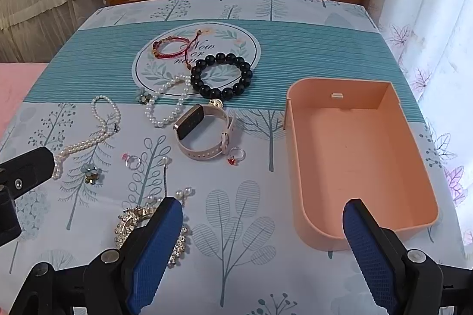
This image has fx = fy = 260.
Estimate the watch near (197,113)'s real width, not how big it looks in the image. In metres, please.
About 0.069 metres across.
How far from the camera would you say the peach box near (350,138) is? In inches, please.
The camera is 11.6 inches from the peach box near (350,138).
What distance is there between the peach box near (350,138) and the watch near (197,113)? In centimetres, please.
Straight line: 17.8 centimetres.
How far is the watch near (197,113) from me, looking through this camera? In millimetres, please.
The watch near (197,113) sits about 294 millimetres away.
